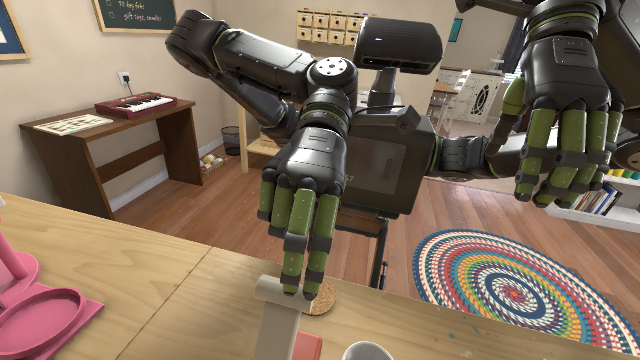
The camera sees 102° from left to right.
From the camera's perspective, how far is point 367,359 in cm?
39.9

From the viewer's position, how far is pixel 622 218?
2483 millimetres

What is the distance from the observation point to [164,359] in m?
0.45

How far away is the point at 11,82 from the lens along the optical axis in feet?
4.48

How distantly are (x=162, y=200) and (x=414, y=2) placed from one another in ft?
9.22

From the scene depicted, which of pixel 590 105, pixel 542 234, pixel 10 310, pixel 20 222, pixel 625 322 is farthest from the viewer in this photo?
pixel 542 234

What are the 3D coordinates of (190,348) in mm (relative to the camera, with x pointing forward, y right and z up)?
(465, -230, -300)

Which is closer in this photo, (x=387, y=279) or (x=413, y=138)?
(x=413, y=138)

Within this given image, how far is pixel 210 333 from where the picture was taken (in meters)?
0.49

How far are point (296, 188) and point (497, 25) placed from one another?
6.48 meters

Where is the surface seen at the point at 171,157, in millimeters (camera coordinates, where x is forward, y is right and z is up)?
(2415, -1373, 208)

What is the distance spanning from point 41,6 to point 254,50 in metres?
1.92

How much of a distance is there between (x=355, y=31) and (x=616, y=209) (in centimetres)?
313.4

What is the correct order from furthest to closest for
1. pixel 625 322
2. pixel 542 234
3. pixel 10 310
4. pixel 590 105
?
pixel 542 234 → pixel 625 322 → pixel 10 310 → pixel 590 105

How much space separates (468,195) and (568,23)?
9.504ft

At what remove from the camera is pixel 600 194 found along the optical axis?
95.14 inches

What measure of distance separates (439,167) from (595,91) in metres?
0.42

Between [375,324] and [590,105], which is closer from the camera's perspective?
[590,105]

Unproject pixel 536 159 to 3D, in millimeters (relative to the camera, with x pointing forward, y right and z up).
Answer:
(247, 205, 19)

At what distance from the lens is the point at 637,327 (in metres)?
1.59

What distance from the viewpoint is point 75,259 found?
0.60 meters

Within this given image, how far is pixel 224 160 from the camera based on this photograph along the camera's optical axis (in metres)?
2.84

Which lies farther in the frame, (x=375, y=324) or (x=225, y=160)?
(x=225, y=160)
